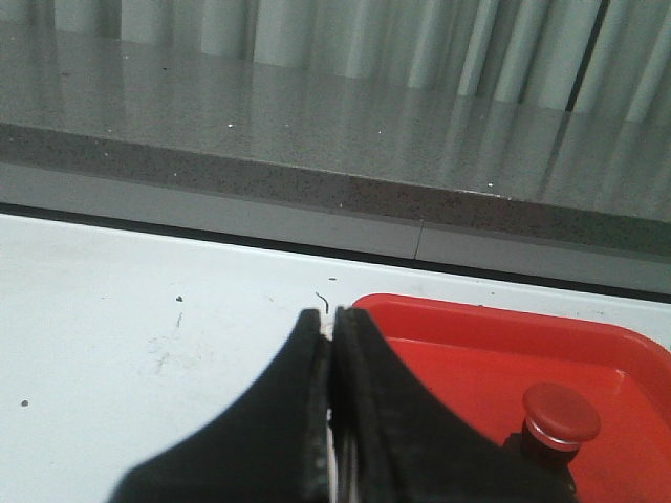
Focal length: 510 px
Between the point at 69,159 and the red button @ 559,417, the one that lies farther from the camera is the point at 69,159.
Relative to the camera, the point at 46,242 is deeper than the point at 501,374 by 3.4 inches.
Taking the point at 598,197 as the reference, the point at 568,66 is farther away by 21.2 inches.
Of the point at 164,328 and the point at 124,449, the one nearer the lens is the point at 124,449.
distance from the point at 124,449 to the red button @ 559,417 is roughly 9.5 inches
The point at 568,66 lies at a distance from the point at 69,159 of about 39.4 inches.
